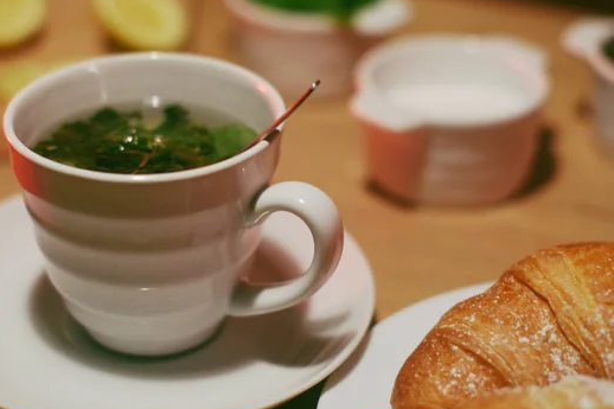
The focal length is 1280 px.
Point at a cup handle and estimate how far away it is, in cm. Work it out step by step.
Location: (323, 247)
Endpoints: (267, 312), (318, 189)
Apparent size = sqrt((318 - 267)^2 + (312 - 189)^2) = 133 px
Real size: about 4.1 cm
Depth = focal length * real size / apparent size = 1280 * 4.1 / 133 = 39.5 cm
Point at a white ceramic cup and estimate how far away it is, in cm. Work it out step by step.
Location: (160, 219)
Endpoints: (30, 84), (276, 310)
Apparent size = sqrt((276 - 30)^2 + (310 - 84)^2) = 334 px
Real size: about 10.4 cm
Depth = focal length * real size / apparent size = 1280 * 10.4 / 334 = 39.9 cm
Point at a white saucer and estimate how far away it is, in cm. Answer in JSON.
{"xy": [113, 389], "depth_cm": 40.7}
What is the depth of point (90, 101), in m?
0.447
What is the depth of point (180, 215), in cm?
38.6
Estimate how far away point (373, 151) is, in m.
0.553
